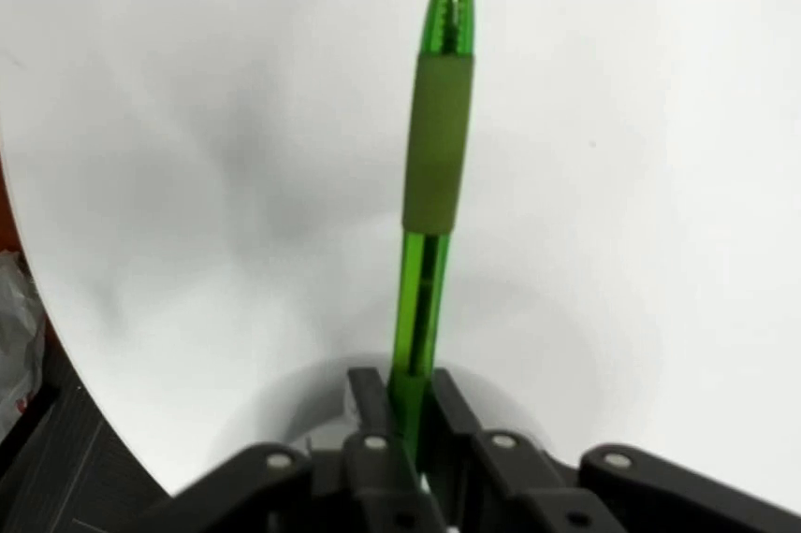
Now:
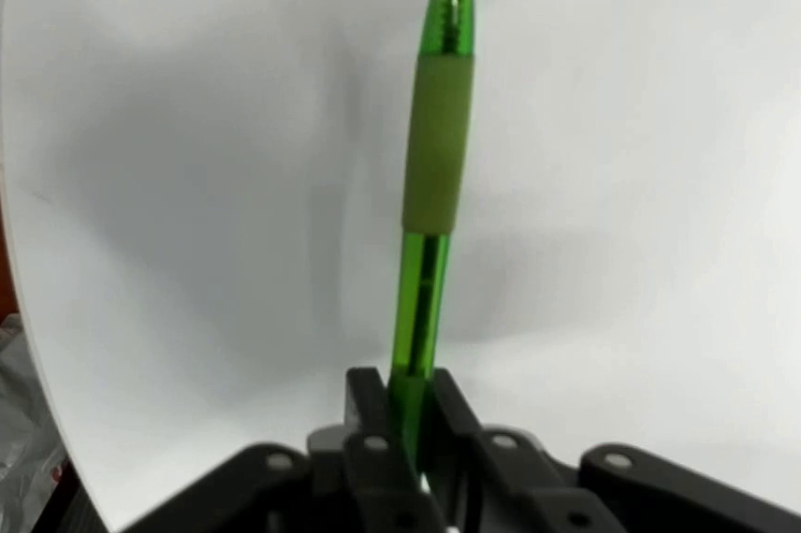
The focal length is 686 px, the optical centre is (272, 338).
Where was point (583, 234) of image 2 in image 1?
[381, 118]
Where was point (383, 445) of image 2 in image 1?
on the gripper
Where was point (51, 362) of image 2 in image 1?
[14, 186]
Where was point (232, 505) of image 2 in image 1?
on the gripper
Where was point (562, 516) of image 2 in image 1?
on the gripper
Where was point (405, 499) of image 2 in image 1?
on the gripper
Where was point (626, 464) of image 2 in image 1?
on the gripper
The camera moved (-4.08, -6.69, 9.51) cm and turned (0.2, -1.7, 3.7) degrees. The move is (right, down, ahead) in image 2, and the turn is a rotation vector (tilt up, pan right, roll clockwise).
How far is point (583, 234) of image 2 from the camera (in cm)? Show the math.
Match in image 1: (381, 118)
Lens distortion: small
With the camera's turn undone = (381, 118) rotated by (-0.2, 1.7, -3.7) degrees = (387, 112)
Shift in x = 387 − 583 = -196 px
Pixels from centre = 387 − 272 = 115 px
Depth = (focal length × move right − pixels from centre × move ahead) ÷ shift = (686 × (-4.08) − 115 × 9.51) ÷ (-196) = (-2798.88 − 1093.65) ÷ (-196) = -3892.53 ÷ (-196) = 19.9 cm
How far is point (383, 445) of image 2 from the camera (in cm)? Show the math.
Match in image 1: it moves with the camera, so can't triangulate
Estimated depth ≈ 12.8 cm
